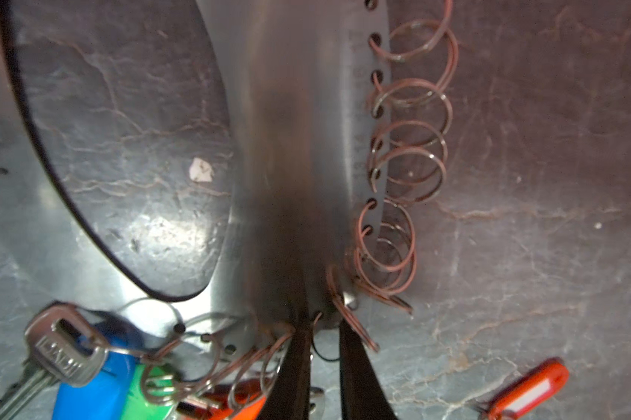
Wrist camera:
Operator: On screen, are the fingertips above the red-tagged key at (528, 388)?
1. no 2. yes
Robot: 2.
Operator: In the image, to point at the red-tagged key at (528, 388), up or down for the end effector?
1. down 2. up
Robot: 1.
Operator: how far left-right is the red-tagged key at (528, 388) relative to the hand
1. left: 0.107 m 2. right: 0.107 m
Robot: 2.
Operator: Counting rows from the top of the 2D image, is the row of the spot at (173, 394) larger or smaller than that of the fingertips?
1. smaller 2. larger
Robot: 2.
